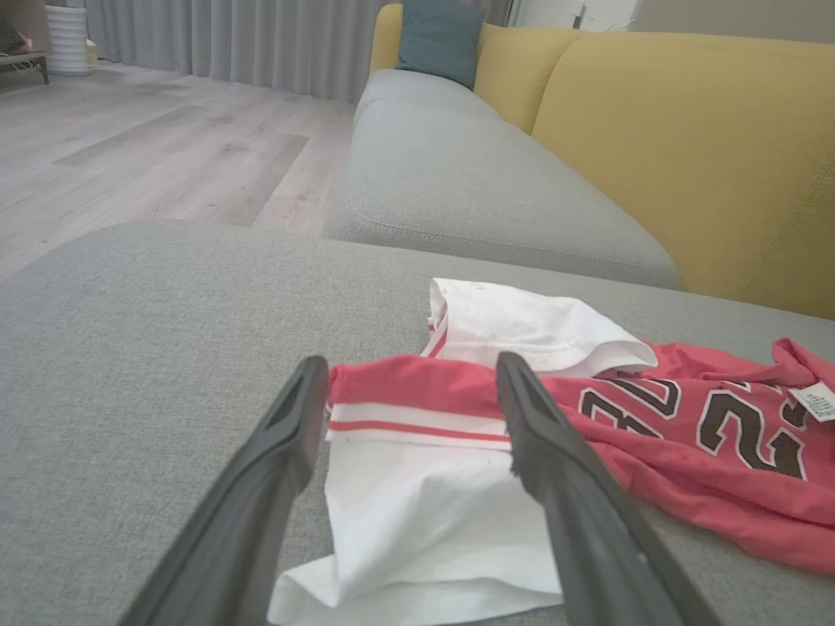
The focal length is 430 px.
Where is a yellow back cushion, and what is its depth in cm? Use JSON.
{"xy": [776, 148], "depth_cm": 57.1}
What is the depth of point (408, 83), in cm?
186.1
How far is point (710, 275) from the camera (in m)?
0.664
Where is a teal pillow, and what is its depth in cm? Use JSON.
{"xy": [442, 22], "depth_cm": 228.5}
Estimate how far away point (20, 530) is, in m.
0.162
